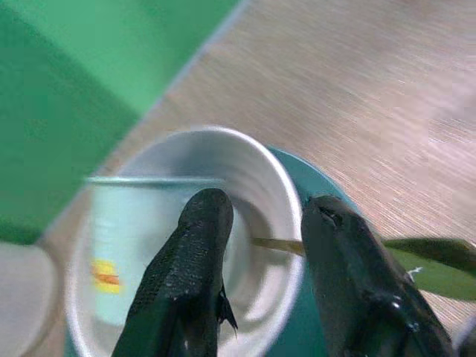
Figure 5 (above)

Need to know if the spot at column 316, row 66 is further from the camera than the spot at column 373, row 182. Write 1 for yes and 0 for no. 1
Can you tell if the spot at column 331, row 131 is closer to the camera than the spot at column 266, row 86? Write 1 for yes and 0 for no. 1
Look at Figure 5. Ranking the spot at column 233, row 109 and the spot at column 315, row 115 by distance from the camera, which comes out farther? spot at column 233, row 109
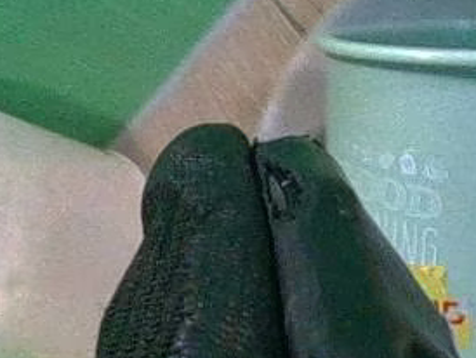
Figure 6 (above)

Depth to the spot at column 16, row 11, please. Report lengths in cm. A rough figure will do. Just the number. 29
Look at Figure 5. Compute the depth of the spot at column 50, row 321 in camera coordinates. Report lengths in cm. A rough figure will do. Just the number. 29
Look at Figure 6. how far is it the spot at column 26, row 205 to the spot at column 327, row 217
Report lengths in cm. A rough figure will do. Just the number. 22
